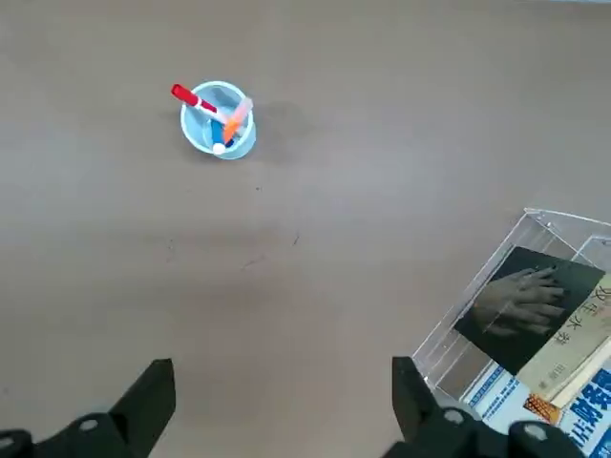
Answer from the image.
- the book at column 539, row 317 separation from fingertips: 433 millimetres
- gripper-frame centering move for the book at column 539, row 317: 300 millimetres right, 89 millimetres down
